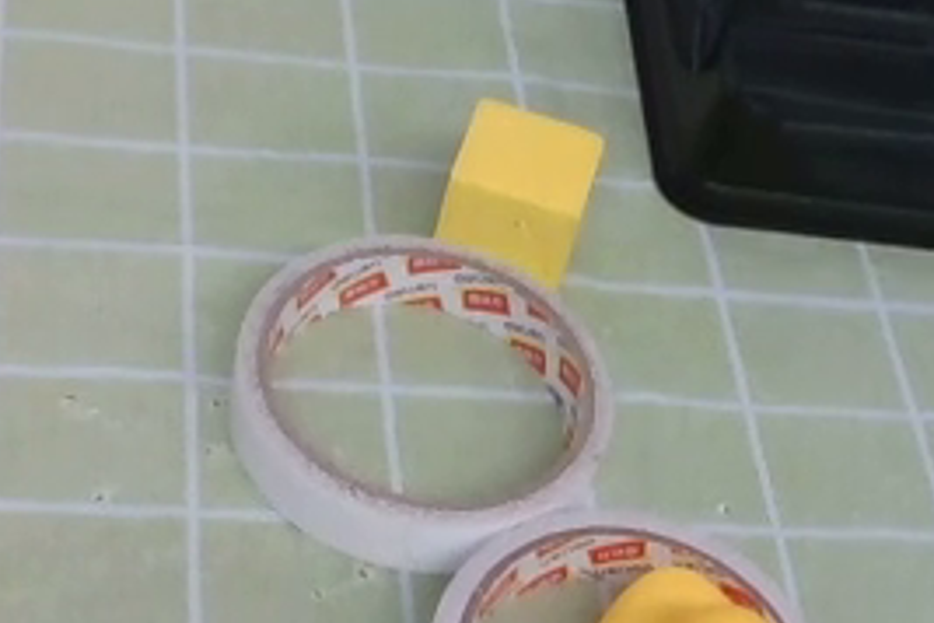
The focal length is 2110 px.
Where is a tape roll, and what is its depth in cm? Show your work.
Position in the image: (358, 519)
Edge pixels: (238, 347), (597, 466)
Size in the image = sqrt((597 - 238)**2 + (466 - 347)**2) = 378 px
Real size ~ 9.0 cm
Distance = focal length * real size / size in the image = 2110 * 9.0 / 378 = 50.2 cm
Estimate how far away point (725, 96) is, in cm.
58.8
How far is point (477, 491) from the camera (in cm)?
51.5
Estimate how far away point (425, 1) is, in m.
0.641
